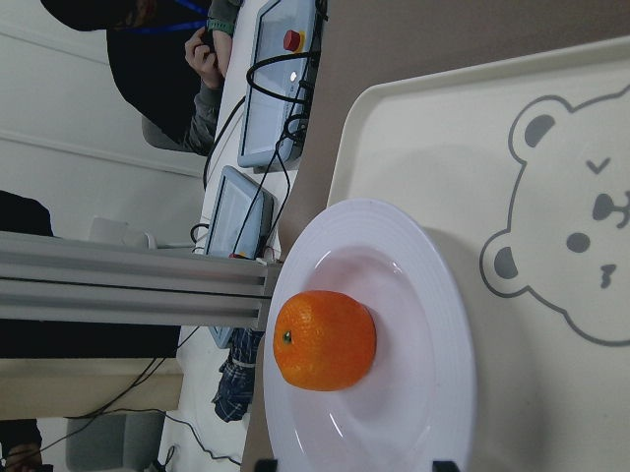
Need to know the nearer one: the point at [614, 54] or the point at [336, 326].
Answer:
point at [614, 54]
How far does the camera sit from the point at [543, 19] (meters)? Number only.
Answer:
0.280
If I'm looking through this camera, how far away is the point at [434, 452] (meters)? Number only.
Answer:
0.254
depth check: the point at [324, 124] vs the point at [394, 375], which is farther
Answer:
point at [324, 124]
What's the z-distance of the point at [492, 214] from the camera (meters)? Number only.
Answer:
0.275
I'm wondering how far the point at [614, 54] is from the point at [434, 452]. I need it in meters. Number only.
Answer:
0.237
